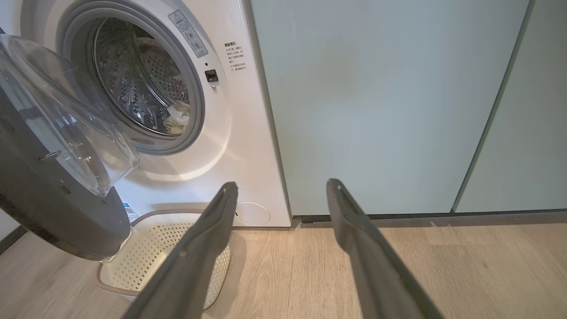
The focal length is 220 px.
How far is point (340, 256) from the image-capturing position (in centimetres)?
57.8

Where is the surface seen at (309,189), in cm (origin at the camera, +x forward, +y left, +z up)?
(54.5, -7.0, -7.7)

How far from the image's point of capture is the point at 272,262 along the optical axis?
59.1cm

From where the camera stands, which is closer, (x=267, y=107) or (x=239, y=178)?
(x=267, y=107)

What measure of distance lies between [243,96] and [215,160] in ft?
0.625

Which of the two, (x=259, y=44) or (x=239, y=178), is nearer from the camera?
(x=259, y=44)

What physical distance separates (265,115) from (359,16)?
0.750 feet

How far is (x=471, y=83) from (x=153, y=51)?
2.861 feet

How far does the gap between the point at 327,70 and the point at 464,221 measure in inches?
23.73

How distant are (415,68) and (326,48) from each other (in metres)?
0.153

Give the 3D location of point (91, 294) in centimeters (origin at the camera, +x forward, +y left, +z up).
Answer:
(60.5, 55.9, -40.0)

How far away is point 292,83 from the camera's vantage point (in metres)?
0.393

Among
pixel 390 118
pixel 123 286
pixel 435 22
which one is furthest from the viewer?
pixel 123 286

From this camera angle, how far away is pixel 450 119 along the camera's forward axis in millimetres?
399

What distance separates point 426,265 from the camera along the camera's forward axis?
20.55 inches

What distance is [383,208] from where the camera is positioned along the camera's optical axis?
1.828 ft

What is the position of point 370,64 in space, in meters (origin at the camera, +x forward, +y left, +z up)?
(0.358, -0.150, 0.160)

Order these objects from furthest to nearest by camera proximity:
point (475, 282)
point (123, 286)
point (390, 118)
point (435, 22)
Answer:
point (123, 286)
point (475, 282)
point (390, 118)
point (435, 22)

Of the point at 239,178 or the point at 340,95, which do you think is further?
the point at 239,178

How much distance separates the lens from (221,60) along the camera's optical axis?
14.96 inches

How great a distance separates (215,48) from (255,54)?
69mm

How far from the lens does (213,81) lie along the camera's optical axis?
42.3 centimetres

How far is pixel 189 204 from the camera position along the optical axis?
0.642 metres
